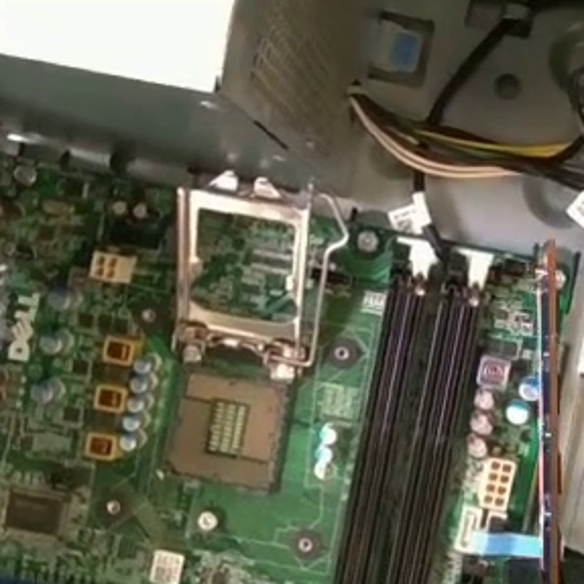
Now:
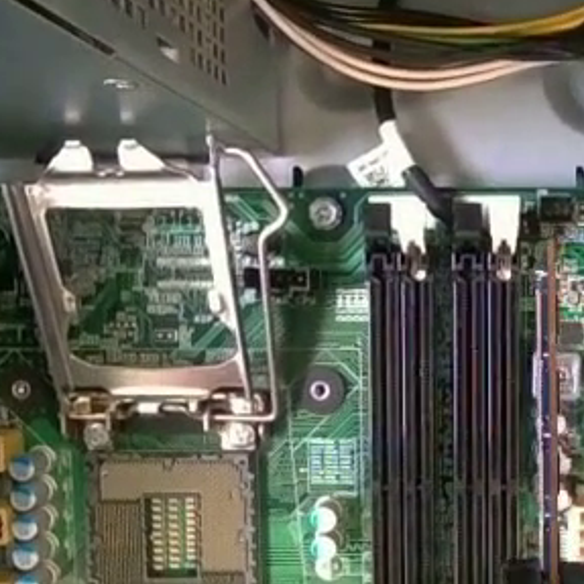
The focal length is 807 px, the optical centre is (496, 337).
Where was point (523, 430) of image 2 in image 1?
[467, 404]
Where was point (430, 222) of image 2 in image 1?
[434, 261]
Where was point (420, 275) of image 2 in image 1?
[420, 292]
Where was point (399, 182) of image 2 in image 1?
[419, 231]
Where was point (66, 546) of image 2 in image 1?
[155, 422]
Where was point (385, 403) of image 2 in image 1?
[382, 370]
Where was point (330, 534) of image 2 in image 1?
[330, 446]
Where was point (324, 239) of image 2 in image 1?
[364, 257]
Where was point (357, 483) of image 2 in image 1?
[353, 418]
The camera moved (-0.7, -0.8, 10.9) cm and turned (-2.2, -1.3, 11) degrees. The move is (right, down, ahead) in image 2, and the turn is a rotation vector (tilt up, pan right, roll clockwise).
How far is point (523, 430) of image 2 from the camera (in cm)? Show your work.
Same point in image 1: (467, 404)
Lens distortion: small
Without the rotation = (467, 404) rotated by (2.2, 1.3, -11) degrees = (496, 376)
Disparity in y = 376 - 430 = -54 px
Pixels from centre = 376 - 337 = 39 px
Depth = (focal length * move down - pixels from centre * move ahead) / disparity = (807 * (-0.8) - 39 * 10.9) / (-54) = (-645.6 - 425.1) / (-54) = -1070.7 / (-54) = 19.8 cm
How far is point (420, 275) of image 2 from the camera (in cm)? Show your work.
Same point in image 1: (420, 292)
Lens distortion: small
Without the rotation = (420, 292) rotated by (2.2, 1.3, -11) degrees = (428, 275)
Disparity in x = 428 - 420 = 8 px, too small to triangulate
Depth ~ 19.1 cm
